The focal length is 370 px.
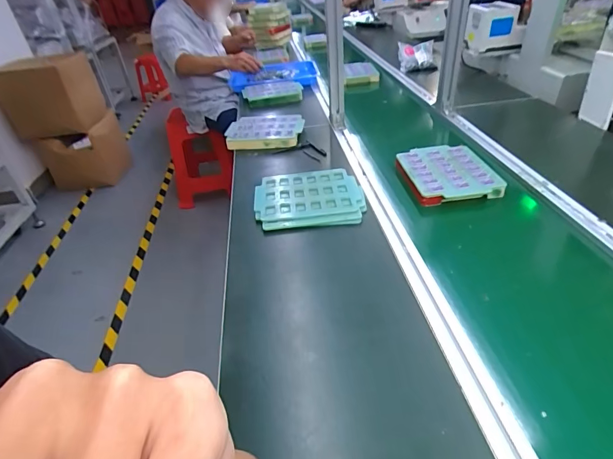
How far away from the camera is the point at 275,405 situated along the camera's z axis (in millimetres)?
450

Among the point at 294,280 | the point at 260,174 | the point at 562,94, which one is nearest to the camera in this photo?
the point at 294,280

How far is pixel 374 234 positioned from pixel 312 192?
0.19 metres

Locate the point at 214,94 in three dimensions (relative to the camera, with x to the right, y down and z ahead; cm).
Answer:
(-44.7, -65.6, 179.7)

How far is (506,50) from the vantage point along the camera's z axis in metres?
1.40

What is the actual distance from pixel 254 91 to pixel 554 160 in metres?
1.04

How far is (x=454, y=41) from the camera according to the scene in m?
1.06

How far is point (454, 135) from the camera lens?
1.13 meters

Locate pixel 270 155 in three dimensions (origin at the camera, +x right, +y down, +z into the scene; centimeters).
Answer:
(-9.9, -20.6, 102.5)

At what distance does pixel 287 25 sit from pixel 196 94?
737 millimetres

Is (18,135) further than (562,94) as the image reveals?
Yes

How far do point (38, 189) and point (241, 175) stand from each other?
206.3cm

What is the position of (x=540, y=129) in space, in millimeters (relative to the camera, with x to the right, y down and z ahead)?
(684, -292, 1085)

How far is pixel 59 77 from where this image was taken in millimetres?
2075

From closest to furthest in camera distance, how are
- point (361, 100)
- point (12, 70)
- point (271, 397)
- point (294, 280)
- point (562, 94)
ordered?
point (271, 397) → point (294, 280) → point (562, 94) → point (361, 100) → point (12, 70)

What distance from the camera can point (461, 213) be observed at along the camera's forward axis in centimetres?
78.1

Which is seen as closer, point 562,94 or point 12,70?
point 562,94

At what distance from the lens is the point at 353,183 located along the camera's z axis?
83.1 centimetres

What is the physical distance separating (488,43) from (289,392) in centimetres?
147.6

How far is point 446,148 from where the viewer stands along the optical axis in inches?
35.96

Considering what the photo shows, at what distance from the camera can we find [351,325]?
0.54 meters

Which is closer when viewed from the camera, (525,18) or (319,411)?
(319,411)

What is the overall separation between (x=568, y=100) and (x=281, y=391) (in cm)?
130.3
